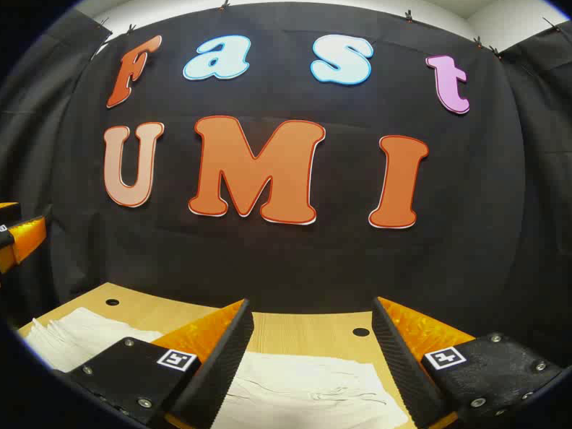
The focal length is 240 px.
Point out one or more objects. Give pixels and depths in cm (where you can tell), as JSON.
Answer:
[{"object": "trousers", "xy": [308, 399]}, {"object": "wooden tabletop", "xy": [293, 331], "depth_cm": 62.2}]

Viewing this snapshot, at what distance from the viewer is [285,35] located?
1.527 ft

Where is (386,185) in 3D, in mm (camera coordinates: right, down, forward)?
(259, -83, 555)

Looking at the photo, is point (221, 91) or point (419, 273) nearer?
point (221, 91)

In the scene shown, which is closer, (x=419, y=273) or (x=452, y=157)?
(x=452, y=157)

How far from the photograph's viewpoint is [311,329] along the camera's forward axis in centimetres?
63.1

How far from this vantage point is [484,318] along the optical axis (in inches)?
20.61

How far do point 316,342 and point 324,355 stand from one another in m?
0.067

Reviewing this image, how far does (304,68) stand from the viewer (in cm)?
49.1

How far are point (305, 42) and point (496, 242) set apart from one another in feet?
3.187

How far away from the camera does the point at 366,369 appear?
0.410 meters

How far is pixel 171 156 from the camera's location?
54.8cm

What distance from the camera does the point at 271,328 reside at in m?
0.635

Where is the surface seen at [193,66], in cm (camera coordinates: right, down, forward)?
(-28.1, -46.7, 49.3)

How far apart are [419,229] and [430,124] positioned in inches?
13.81

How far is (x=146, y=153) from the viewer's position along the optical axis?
542 mm

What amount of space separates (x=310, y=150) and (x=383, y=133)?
202 mm
